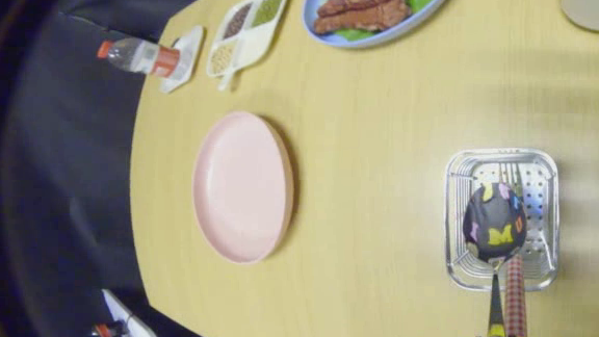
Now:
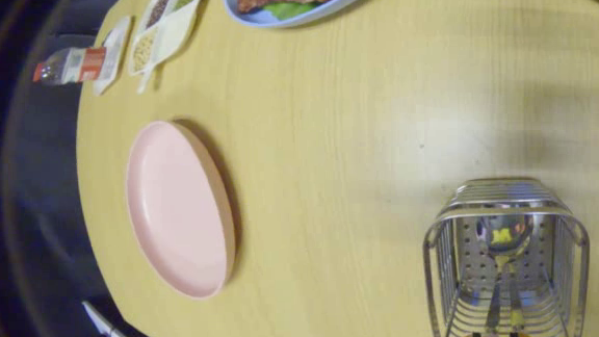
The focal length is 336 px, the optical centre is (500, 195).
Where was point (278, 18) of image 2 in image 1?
[347, 40]
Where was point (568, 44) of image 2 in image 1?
[561, 63]
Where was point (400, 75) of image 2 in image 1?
[440, 86]
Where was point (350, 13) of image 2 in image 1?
[403, 40]
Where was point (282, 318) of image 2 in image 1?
[316, 286]
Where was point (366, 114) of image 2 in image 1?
[413, 114]
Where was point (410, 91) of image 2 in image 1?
[446, 97]
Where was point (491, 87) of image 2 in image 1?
[505, 95]
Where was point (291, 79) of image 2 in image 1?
[356, 88]
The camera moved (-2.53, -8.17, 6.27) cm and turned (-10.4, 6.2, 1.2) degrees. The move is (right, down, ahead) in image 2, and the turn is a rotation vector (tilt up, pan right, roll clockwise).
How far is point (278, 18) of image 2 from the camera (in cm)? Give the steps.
Match in image 1: (347, 40)
Lens distortion: too large to triangulate
Depth by eye ~ 19.3 cm
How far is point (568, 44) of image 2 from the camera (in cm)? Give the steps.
Match in image 1: (561, 63)
Lens distortion: too large to triangulate
Depth by eye ~ 22.6 cm
